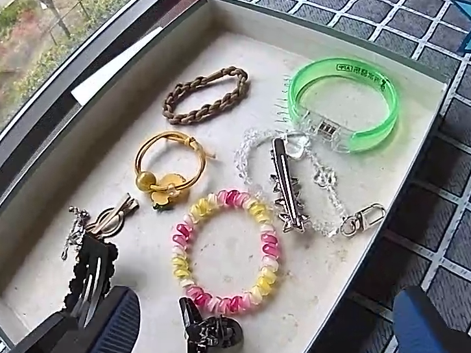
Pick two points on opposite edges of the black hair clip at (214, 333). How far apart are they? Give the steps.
True span ~ 2.9 cm
Edges: (187, 337), (242, 330)
Apparent span = sqrt((242 - 187)**2 + (337 - 330)**2) = 55 px
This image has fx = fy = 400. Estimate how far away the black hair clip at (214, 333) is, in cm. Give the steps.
Distance from the camera = focal length * true span / apparent span = 400 * 2.9 / 55 = 21.1 cm
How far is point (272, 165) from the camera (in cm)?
25.3
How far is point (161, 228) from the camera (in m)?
0.240
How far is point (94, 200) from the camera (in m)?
0.256
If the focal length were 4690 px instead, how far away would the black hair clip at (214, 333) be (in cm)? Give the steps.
Distance from the camera = focal length * true span / apparent span = 4690 * 2.9 / 55 = 247.3 cm
